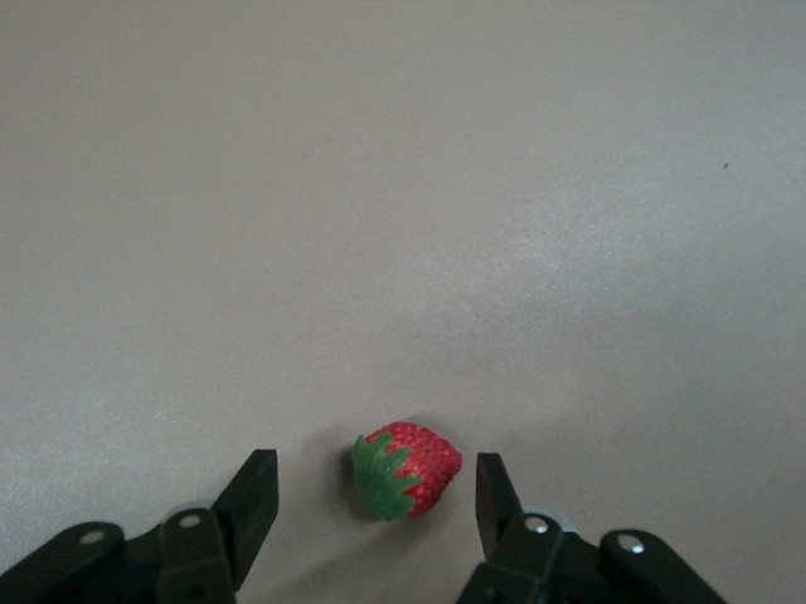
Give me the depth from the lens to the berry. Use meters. 0.156
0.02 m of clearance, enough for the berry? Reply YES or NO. NO
